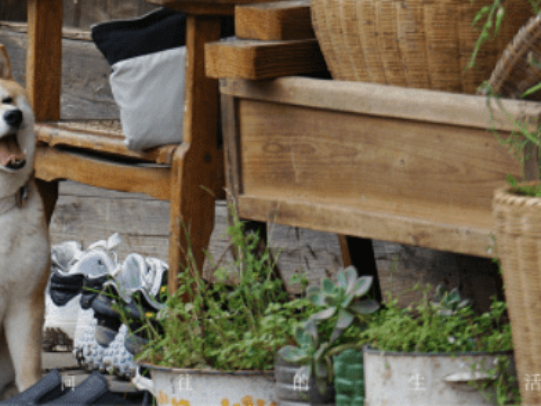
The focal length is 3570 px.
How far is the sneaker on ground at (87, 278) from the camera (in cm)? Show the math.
Opposite edges: (79, 241), (69, 349)
Actual span ~ 25.1 cm
Span in the image = sqrt((79 - 69)**2 + (349 - 241)**2) = 108 px
Distance = focal length * actual span / span in the image = 3570 * 25.1 / 108 = 829.7 cm
